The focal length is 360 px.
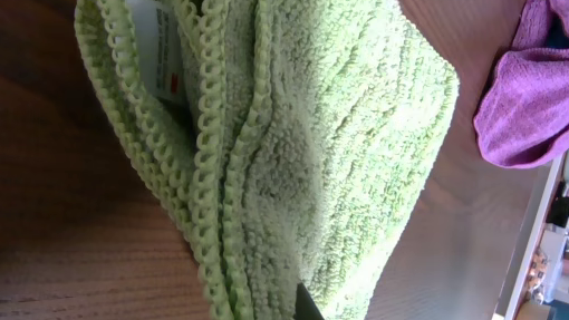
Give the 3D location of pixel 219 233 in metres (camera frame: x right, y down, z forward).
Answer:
(-0.013, 0.014, 0.070)

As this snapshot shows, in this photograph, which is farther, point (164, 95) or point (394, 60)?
point (394, 60)

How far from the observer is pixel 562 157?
107.7cm

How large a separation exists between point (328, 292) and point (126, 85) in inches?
4.83

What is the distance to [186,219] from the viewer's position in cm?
7.3

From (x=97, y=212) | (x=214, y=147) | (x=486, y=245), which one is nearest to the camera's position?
(x=214, y=147)

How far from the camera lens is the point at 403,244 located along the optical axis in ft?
0.944

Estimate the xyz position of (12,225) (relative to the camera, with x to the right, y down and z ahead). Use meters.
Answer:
(-0.066, 0.016, 0.083)

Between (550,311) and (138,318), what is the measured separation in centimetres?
128.6

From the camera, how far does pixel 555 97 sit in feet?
1.233

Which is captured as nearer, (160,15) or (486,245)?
(160,15)

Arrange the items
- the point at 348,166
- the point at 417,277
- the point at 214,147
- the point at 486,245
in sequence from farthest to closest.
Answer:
the point at 486,245 > the point at 417,277 > the point at 348,166 > the point at 214,147

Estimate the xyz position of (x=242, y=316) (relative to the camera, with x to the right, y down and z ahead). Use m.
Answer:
(-0.007, 0.027, 0.062)

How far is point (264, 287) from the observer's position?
6.9cm

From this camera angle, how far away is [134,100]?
0.258ft

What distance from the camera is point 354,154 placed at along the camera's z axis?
0.528 ft

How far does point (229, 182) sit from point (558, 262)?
4.603 feet

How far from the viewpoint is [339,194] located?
0.158 m

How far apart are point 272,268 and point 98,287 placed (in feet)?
0.209

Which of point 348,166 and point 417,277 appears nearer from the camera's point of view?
point 348,166

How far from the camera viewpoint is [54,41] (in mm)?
82

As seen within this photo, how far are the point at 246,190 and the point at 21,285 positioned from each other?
0.065 meters

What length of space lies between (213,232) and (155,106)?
0.107 ft
